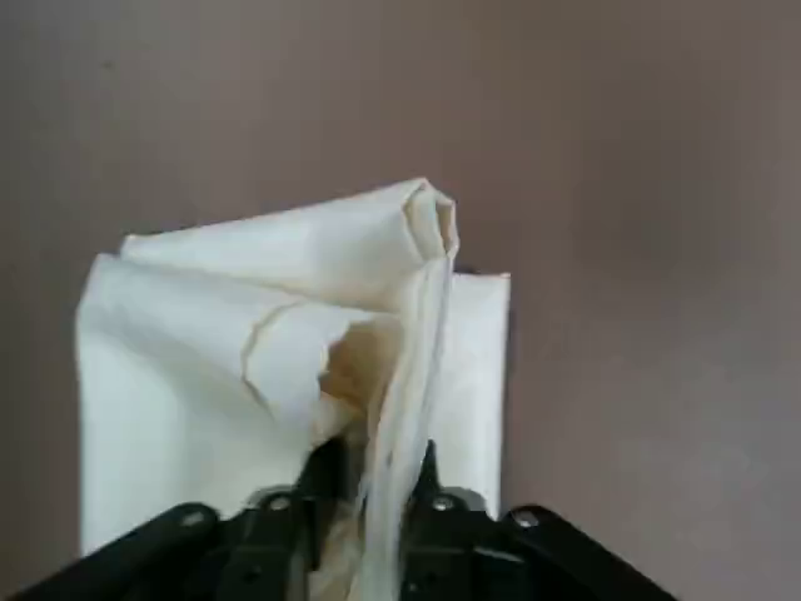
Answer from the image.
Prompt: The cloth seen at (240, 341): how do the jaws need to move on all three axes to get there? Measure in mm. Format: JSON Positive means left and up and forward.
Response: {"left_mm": 42, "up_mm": 40, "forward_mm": 0}

